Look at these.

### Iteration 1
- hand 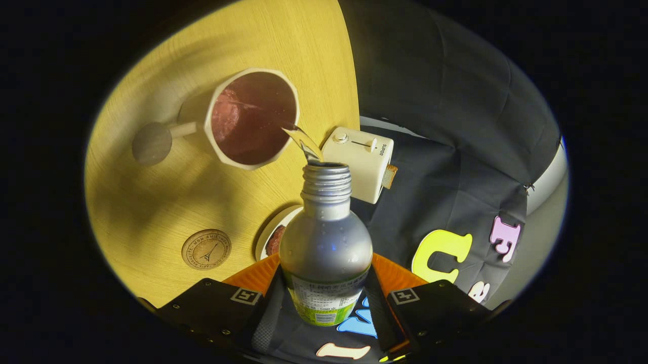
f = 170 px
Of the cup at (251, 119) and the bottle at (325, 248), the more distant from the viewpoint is the cup.
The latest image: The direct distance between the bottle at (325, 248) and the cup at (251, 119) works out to 157mm.

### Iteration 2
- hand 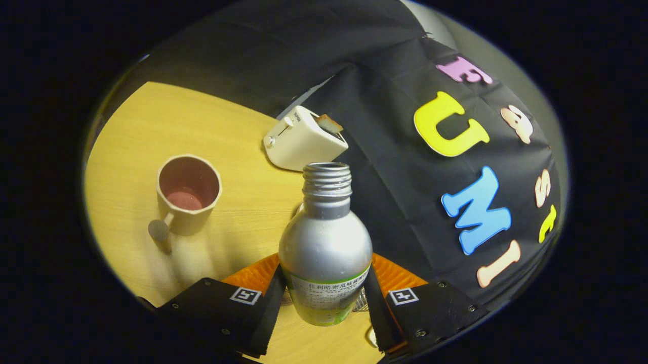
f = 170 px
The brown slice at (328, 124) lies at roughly 434mm from the camera.
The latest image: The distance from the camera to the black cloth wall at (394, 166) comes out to 622mm.

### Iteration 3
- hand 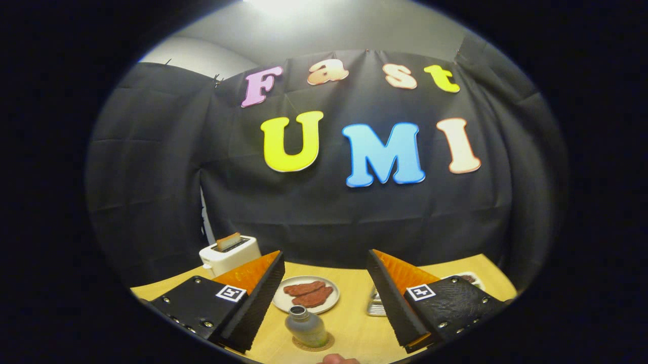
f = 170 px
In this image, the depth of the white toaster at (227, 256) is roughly 386mm.
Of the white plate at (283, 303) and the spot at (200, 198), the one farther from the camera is the spot at (200, 198).
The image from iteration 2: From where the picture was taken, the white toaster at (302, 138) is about 371mm away.
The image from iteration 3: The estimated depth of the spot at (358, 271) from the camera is 521mm.
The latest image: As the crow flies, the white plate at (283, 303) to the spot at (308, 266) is 258mm.
